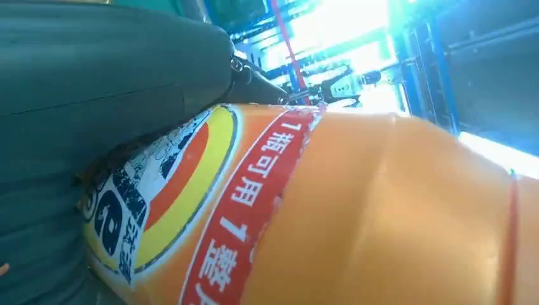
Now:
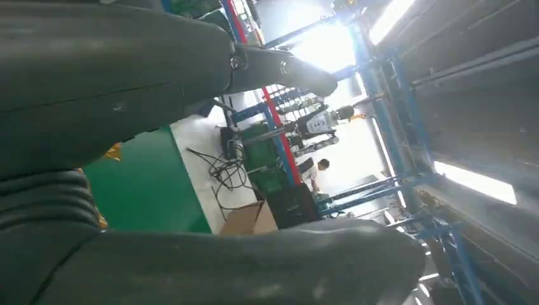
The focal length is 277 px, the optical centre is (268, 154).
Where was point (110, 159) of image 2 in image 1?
hidden
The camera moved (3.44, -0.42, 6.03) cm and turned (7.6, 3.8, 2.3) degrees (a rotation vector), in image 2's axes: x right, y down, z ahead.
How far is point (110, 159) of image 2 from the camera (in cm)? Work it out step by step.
In image 1: hidden, so can't triangulate
Depth by eye: about 51.1 cm
